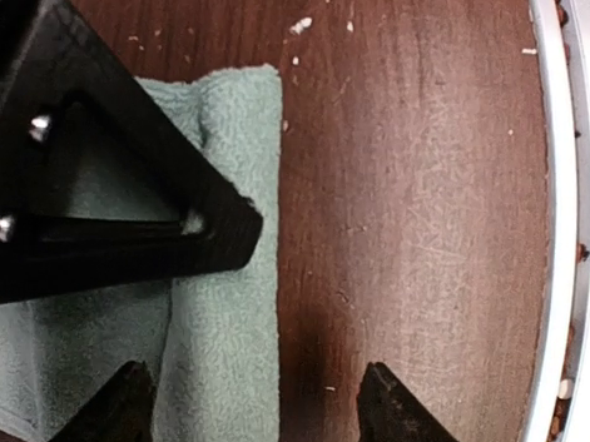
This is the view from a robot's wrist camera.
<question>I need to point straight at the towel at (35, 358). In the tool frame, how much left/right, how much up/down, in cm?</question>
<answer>7.4 left, 2.3 down</answer>
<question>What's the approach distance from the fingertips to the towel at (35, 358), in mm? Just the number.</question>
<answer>20</answer>
